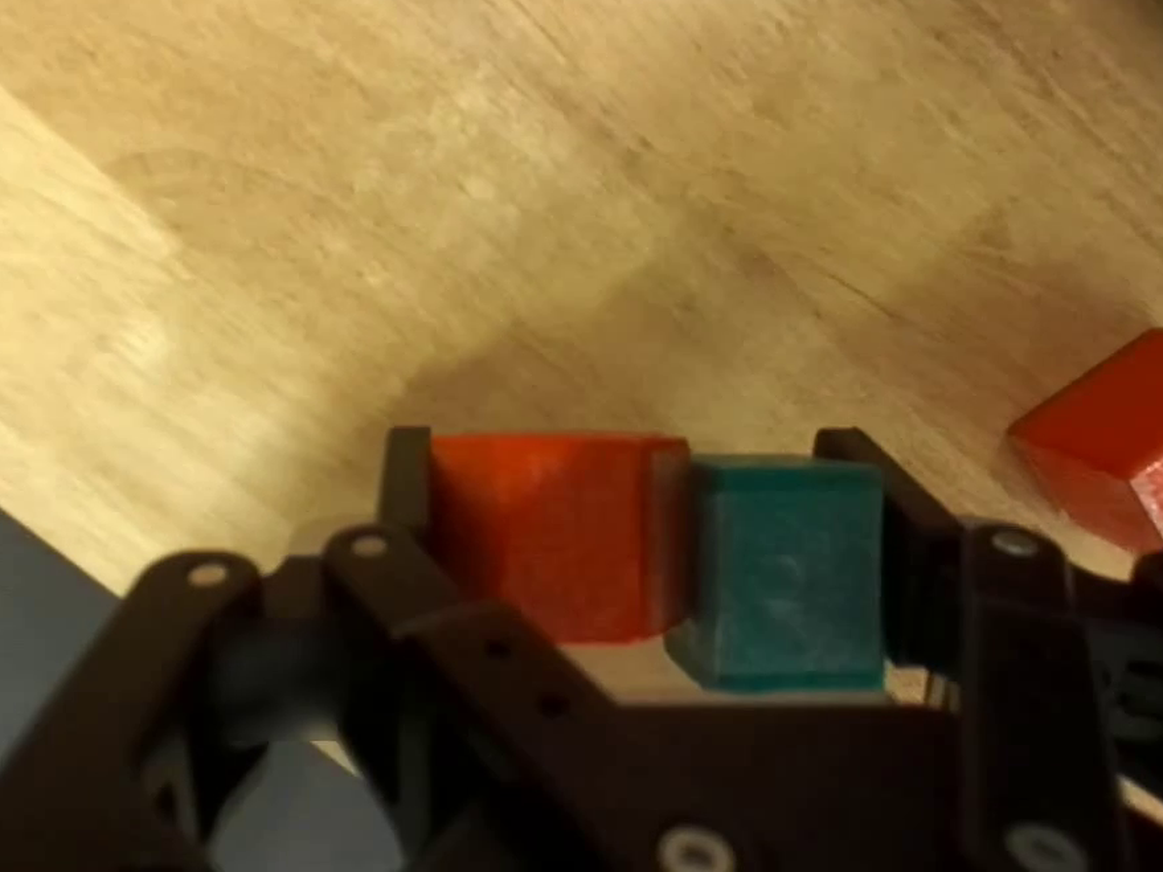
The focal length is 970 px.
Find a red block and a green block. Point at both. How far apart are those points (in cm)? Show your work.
Red block: at (549, 525), depth ~ 14.6 cm
Green block: at (789, 572), depth ~ 14.1 cm
Offset across the image ~ 3.5 cm
Depth offset = 14.6 - 14.1 = 0.5 cm
Straight-line distance = sqrt(offset across the image**2 + depth offset**2) = sqrt(3.5**2 + 0.5**2) = 3.5 cm
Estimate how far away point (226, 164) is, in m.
0.195
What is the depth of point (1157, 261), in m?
0.202
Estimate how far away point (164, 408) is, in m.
0.205
